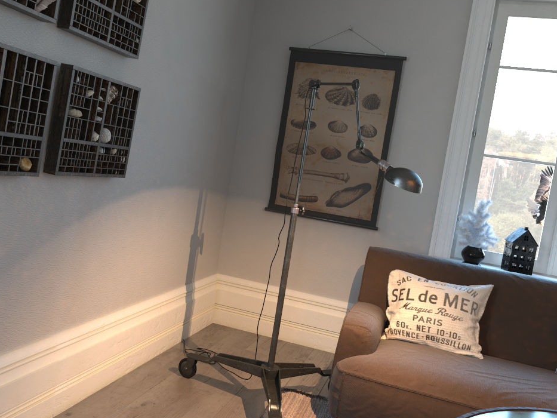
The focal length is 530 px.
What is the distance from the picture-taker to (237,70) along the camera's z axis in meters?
3.59

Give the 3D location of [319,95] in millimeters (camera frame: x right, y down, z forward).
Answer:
(273, -762, 3561)

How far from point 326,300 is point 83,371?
5.65ft

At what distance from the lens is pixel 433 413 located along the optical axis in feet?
7.07

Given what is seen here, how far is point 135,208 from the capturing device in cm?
266

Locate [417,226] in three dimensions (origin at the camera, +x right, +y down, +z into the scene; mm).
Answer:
(901, 114, 3453)

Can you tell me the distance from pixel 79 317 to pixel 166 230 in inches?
31.0

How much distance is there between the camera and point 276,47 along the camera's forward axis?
368 centimetres

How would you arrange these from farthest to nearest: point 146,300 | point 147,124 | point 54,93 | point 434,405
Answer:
point 146,300 → point 147,124 → point 434,405 → point 54,93

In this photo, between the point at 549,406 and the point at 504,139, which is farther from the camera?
the point at 504,139

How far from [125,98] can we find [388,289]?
163 centimetres

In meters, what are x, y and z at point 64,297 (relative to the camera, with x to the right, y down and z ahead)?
(-0.91, 0.37, 2.24)

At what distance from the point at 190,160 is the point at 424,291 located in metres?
1.52

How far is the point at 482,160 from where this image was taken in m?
3.36

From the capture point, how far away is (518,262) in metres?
3.15

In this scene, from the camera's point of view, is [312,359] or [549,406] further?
[312,359]

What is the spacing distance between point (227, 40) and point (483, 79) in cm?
165

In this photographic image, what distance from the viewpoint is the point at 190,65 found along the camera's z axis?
2.95 meters

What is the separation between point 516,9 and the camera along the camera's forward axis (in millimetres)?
3275

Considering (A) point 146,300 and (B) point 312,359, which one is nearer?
(A) point 146,300

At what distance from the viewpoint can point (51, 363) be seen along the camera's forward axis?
2.18 m

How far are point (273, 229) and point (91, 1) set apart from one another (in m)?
2.08

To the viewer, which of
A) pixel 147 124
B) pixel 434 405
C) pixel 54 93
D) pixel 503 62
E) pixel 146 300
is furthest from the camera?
pixel 503 62
